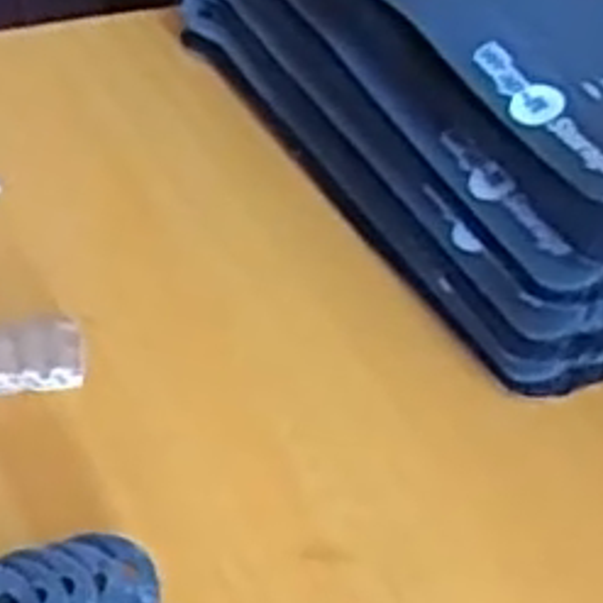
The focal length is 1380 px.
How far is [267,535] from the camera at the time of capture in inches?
12.41

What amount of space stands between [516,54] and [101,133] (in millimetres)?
144

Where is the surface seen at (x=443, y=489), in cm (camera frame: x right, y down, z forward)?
(3.4, 4.5, 33.2)

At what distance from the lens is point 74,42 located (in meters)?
0.48

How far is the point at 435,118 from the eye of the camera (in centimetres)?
37.0

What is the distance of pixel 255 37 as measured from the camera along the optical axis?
44.1cm

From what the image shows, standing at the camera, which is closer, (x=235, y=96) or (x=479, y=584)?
(x=479, y=584)

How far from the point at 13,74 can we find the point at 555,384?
0.21m

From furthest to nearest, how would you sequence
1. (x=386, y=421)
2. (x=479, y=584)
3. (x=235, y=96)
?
(x=235, y=96) → (x=386, y=421) → (x=479, y=584)

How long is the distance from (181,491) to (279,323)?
0.238 ft

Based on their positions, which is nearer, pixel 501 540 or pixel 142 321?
pixel 501 540

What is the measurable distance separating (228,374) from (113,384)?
31 millimetres

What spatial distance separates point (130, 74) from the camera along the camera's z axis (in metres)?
0.47

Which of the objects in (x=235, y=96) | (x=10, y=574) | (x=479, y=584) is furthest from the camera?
(x=235, y=96)

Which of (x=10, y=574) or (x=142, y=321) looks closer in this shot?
(x=10, y=574)

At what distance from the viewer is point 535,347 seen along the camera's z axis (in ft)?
1.15

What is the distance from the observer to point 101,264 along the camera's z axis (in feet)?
1.27

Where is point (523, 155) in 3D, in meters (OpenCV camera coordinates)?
(0.055, -0.037, 0.348)

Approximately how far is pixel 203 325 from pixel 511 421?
0.282 feet

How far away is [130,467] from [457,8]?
0.15m

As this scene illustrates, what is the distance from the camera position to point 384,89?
388 mm

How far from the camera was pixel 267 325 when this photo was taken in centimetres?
38.0

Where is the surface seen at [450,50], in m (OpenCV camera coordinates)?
(0.039, -0.065, 0.362)
